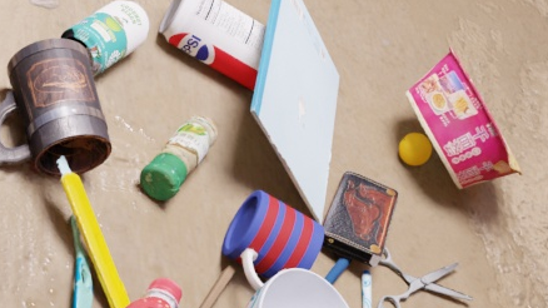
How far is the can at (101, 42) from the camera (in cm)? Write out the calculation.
Opposite edges: (61, 35), (149, 21)
Real size ≈ 9.3 cm
Apparent size = √((149 − 61)² + (35 − 21)²) = 89 px
Focal length ≈ 1150 px
Distance = focal length × real size / apparent size = 1150 × 9.3 / 89 = 120.2 cm
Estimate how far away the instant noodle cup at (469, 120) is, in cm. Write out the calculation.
Opposite edges: (448, 51), (516, 174)
Real size ≈ 17.1 cm
Apparent size = √((516 − 448)² + (174 − 51)²) = 141 px
Distance = focal length × real size / apparent size = 1150 × 17.1 / 141 = 139.5 cm
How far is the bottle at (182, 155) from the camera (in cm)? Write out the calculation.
Opposite edges: (211, 122), (147, 195)
Real size ≈ 10.0 cm
Apparent size = √((211 − 147)² + (195 − 122)²) = 97 px
Distance = focal length × real size / apparent size = 1150 × 10.0 / 97 = 118.6 cm
